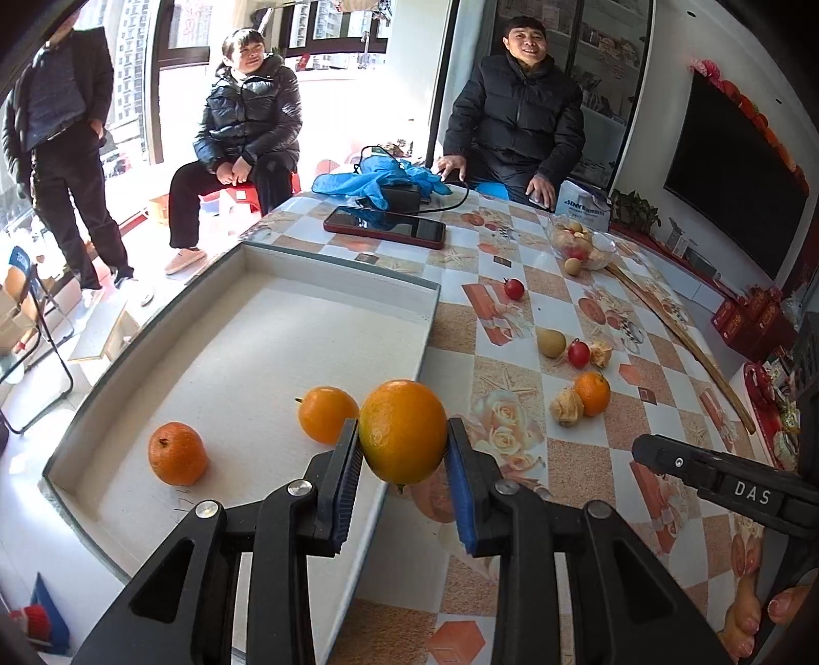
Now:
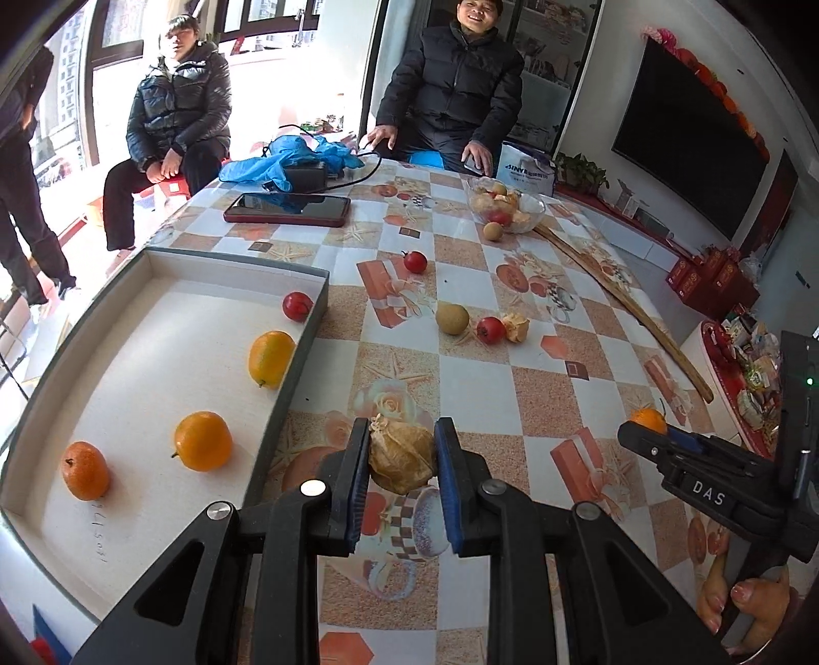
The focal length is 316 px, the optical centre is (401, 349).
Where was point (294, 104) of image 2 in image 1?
[362, 125]
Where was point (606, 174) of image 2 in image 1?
[658, 212]
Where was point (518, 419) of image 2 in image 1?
[604, 433]
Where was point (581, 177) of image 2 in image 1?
[634, 215]
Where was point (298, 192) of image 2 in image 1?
[394, 211]
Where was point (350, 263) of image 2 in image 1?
[455, 284]
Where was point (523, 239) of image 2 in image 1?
[596, 275]
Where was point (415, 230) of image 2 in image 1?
[507, 260]
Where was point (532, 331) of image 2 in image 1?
[612, 359]
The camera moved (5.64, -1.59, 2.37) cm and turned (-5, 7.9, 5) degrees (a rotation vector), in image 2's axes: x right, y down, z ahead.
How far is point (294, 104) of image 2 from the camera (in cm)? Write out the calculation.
In image 1: (362, 125)
Lens distortion: too large to triangulate
Depth by eye: about 102.3 cm
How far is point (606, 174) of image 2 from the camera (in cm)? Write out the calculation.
In image 1: (658, 212)
Lens distortion: too large to triangulate
Depth by eye: about 165.3 cm
